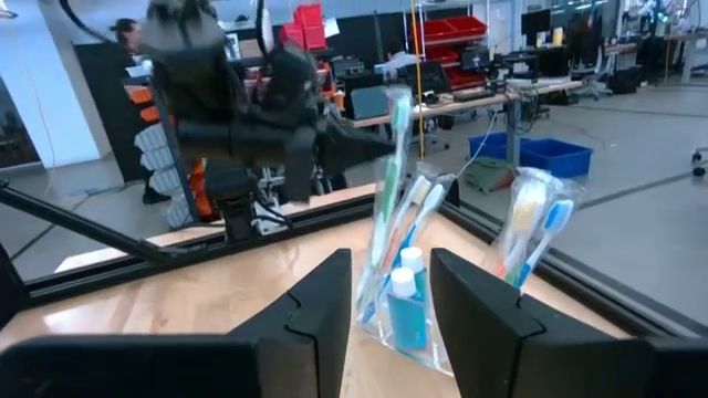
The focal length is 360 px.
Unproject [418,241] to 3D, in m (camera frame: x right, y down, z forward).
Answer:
(0.106, 0.069, 0.607)

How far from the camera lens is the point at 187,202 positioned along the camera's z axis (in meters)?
2.591

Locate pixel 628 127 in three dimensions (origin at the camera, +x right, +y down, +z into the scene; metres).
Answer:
(3.238, -0.869, 4.200)

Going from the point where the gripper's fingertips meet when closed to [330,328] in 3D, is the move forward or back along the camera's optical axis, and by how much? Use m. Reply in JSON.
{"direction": "back", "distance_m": 0.041}

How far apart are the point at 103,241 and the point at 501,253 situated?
1.949ft

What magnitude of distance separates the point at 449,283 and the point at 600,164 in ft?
12.699

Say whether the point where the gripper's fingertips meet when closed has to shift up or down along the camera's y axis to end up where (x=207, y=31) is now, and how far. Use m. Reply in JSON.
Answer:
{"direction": "up", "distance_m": 0.148}

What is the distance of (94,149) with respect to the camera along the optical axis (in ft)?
15.196

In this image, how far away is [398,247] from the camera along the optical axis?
0.411m

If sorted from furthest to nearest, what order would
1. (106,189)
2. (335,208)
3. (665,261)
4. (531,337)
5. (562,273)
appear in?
(106,189)
(665,261)
(335,208)
(562,273)
(531,337)

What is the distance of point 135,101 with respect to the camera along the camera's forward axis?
240.6 cm

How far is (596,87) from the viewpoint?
532.8 cm

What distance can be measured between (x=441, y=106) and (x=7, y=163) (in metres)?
5.377

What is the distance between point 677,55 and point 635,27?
74.4 centimetres

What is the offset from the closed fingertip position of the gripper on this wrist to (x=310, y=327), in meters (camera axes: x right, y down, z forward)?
(-0.018, 0.003, -0.049)

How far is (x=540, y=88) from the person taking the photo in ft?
8.726

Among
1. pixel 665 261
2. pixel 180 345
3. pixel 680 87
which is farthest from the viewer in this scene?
pixel 680 87

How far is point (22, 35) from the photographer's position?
4105 millimetres

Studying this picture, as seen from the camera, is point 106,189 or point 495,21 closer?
point 106,189

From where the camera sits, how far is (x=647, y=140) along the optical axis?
363.7 centimetres

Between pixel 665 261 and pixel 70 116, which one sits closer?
pixel 665 261

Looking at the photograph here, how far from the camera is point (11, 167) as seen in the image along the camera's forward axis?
4468 mm

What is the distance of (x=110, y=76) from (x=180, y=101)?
4721 millimetres

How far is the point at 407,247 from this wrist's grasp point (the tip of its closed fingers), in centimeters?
30.0

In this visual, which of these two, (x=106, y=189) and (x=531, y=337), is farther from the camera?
(x=106, y=189)

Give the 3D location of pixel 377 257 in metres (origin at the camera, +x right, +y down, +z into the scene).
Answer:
(0.025, 0.065, 0.412)

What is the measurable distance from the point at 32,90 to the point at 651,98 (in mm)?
8353
